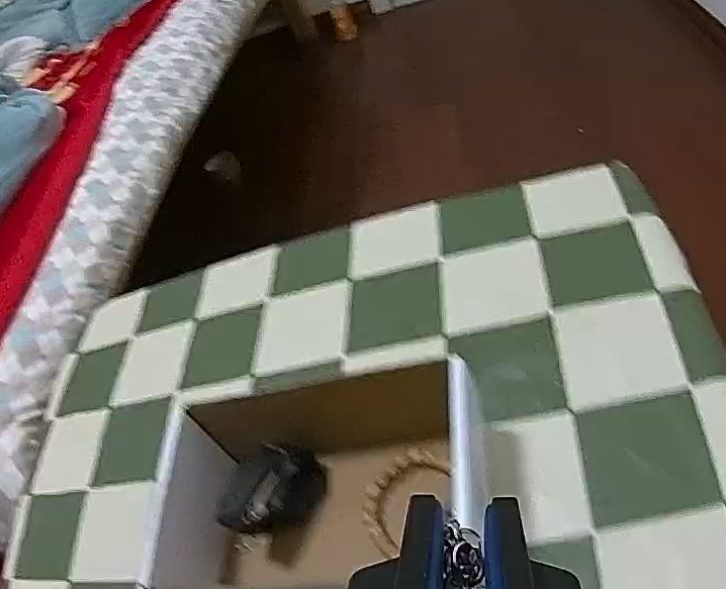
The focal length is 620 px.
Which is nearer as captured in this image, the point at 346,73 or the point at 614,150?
the point at 614,150

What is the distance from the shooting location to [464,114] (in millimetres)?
1502

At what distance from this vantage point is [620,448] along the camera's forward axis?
0.326 meters

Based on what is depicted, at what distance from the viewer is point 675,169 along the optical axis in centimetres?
111.8

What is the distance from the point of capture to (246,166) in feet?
5.589

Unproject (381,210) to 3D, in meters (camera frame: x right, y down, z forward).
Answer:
(0.038, -0.179, 1.333)

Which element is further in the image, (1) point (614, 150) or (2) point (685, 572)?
(1) point (614, 150)

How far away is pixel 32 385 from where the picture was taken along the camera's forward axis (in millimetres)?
601

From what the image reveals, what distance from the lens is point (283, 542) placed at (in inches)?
14.34

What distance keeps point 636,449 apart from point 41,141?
993 millimetres

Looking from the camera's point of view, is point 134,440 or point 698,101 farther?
point 698,101

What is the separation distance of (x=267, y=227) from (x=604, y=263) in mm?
1104

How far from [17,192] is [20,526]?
591mm

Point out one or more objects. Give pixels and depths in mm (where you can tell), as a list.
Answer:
- open cardboard box (305, 411): 367 mm
- silver chain (463, 579)
- green-and-white checkered desk (627, 469): 316 mm

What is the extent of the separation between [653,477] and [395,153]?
4.103 ft

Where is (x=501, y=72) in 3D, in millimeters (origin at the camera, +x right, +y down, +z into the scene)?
(356, -612, 1600)

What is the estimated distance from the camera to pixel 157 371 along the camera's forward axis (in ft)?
1.722

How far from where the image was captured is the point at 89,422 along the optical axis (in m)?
0.514
